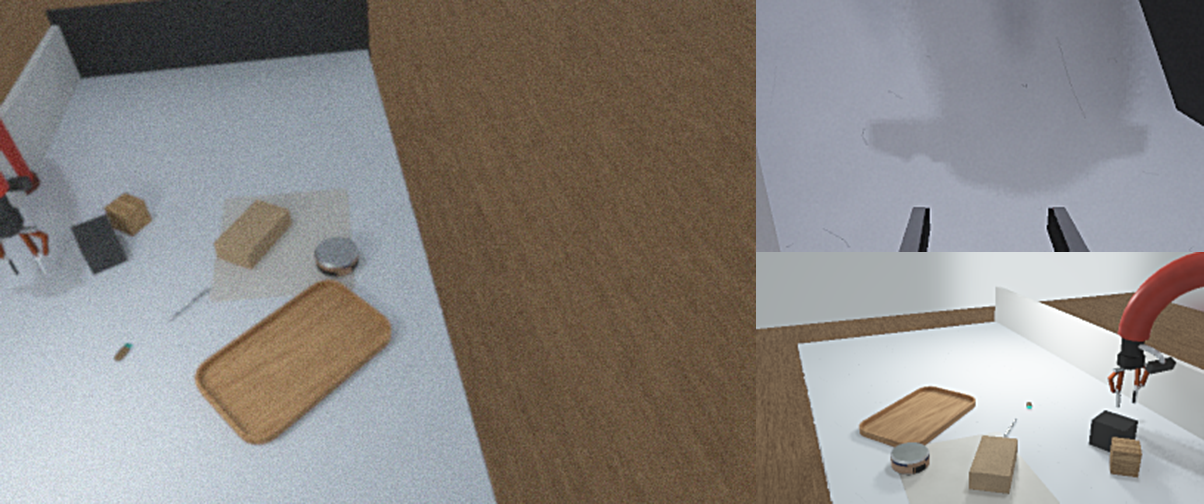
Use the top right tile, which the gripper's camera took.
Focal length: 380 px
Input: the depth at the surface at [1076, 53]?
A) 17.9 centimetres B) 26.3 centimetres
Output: A
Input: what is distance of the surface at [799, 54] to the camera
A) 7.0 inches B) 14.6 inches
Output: A
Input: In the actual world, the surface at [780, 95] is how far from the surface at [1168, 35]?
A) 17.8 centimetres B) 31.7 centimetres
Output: A
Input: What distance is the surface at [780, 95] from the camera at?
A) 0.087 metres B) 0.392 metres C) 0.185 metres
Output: C
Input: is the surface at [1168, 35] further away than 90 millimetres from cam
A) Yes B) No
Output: A
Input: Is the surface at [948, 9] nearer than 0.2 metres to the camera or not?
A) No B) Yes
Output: B
